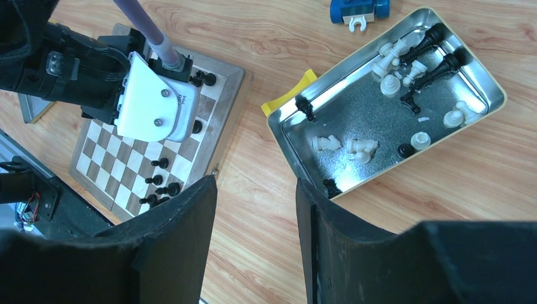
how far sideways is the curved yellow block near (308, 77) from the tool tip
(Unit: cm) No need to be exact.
About 5 centimeters to the right, I think.
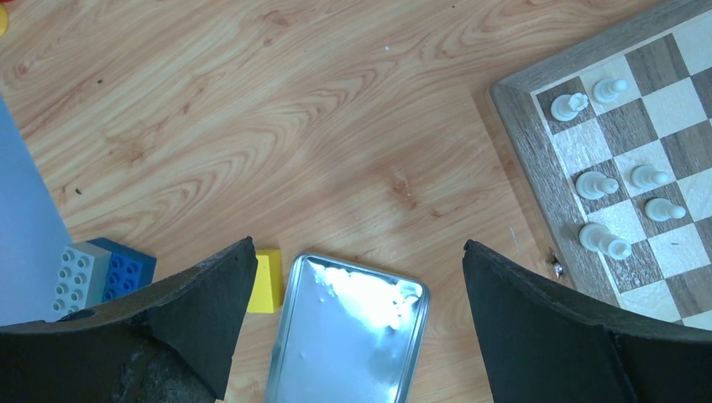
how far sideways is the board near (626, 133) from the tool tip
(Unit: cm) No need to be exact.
About 18 centimeters to the right, I think.
